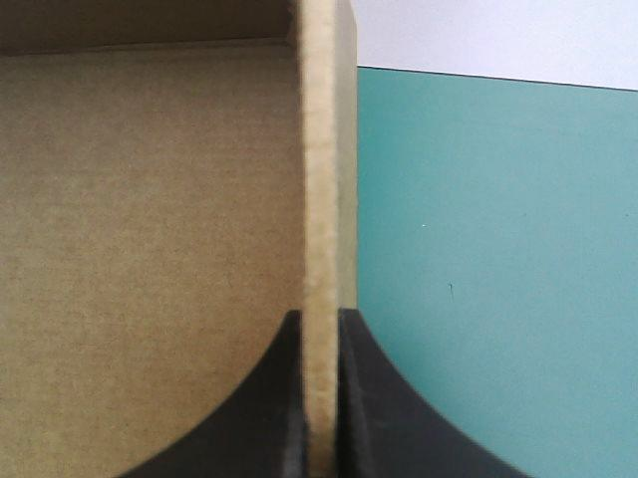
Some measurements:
1. In this image, which is closer: the brown box at (151, 199) or the surface at (457, 128)?
brown box at (151, 199)
2. Give the depth of the surface at (624, 422) relative to the camera. Measure in millimeters. Leave out the unit.
341
3. which one closer to camera, the surface at (383, 454) or the surface at (13, 446)?
surface at (383, 454)
4. When you look at this photo, can you tell me which of the two, the surface at (623, 170) or the surface at (114, 325), is positioned farther away from the camera that took it?
surface at (623, 170)
5. Estimate how far from the lens the surface at (40, 345) is. Measure in millimeters. Leave out the unit.
178
